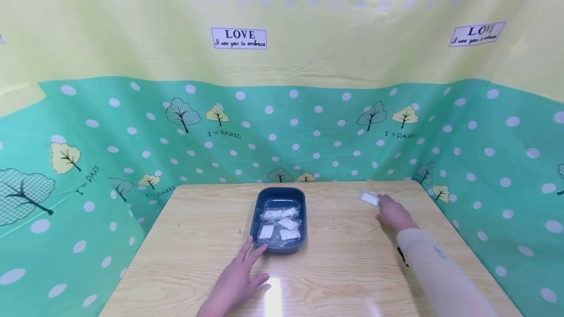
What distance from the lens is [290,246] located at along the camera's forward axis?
0.613 m

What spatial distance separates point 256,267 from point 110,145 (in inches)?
23.57

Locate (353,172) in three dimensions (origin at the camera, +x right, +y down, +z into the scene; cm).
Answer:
(27.8, 6.1, 83.1)

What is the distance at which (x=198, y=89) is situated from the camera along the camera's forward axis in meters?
0.598

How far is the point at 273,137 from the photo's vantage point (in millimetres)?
688

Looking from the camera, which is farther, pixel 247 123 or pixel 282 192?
pixel 282 192

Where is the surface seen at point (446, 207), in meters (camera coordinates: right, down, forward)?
(0.557, 0.189, 0.710)

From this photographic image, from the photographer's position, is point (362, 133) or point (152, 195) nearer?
point (362, 133)

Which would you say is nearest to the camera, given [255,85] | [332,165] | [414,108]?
[255,85]

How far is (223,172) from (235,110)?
314 millimetres

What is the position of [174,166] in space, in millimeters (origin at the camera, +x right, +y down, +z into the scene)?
(-426, 33, 785)

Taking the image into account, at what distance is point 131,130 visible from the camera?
0.649 metres

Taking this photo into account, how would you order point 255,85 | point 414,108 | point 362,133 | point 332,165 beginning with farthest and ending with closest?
point 332,165
point 362,133
point 414,108
point 255,85

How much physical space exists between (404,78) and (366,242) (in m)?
0.547

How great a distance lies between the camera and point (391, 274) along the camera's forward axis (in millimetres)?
554

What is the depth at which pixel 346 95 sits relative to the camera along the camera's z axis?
2.018ft

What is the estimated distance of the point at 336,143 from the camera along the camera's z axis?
75.2 centimetres

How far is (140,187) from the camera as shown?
30.13 inches

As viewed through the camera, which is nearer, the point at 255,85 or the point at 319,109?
the point at 255,85

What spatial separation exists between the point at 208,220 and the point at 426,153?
84.2cm

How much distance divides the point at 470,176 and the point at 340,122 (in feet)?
1.454

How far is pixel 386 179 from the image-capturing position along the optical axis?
838 millimetres

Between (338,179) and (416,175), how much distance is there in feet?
1.054
